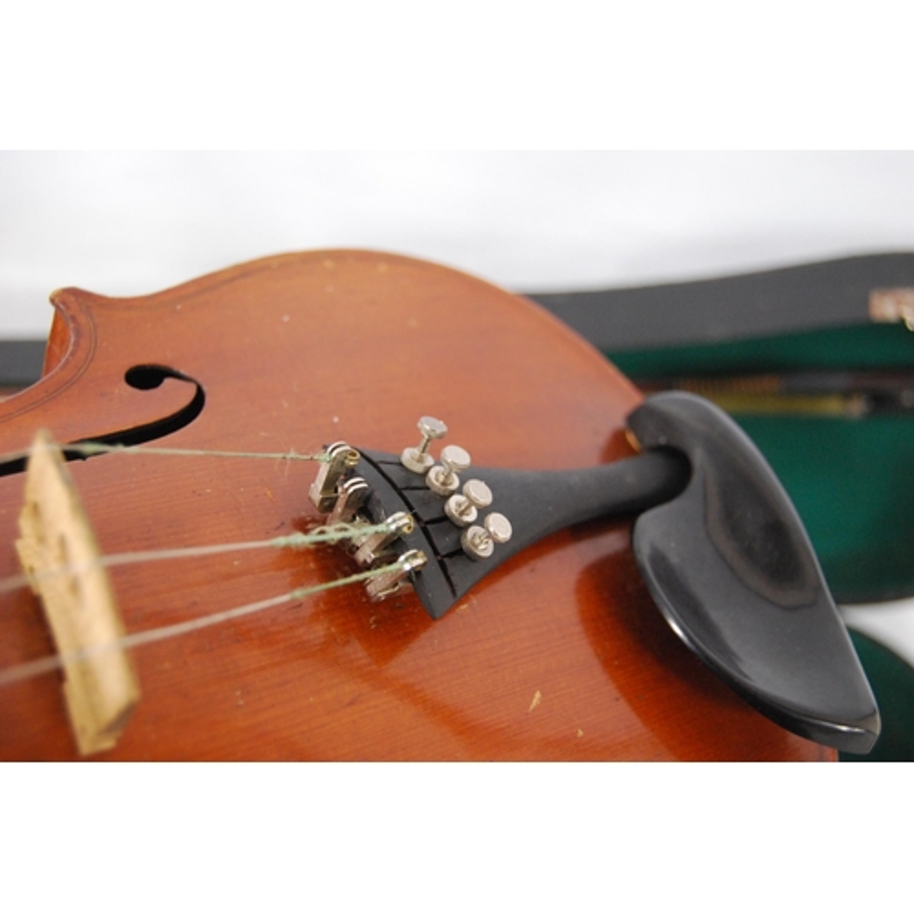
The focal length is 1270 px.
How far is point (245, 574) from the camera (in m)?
0.218
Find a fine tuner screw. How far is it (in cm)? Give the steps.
Pixel: (421, 450)
Endpoints: (412, 470), (435, 419)
Size in the image = sqrt((435 - 412)**2 + (470 - 419)**2) = 56 px
Real size ~ 1.0 cm
Distance from the camera = focal length * real size / size in the image = 1270 * 1.0 / 56 = 22.7 cm
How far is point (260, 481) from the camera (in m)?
0.231
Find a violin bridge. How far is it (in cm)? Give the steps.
Pixel: (75, 602)
Endpoints: (35, 437), (108, 748)
Size in the image = sqrt((108 - 35)**2 + (748 - 437)**2) = 319 px
Real size ~ 4.6 cm
Distance from the camera = focal length * real size / size in the image = 1270 * 4.6 / 319 = 18.3 cm
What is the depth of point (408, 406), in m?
0.264
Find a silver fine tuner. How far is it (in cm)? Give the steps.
Pixel: (331, 476)
Endpoints: (318, 510), (344, 441)
Size in the image = sqrt((344 - 318)**2 + (510 - 441)**2) = 74 px
Real size ~ 1.3 cm
Distance from the camera = focal length * real size / size in the image = 1270 * 1.3 / 74 = 22.3 cm
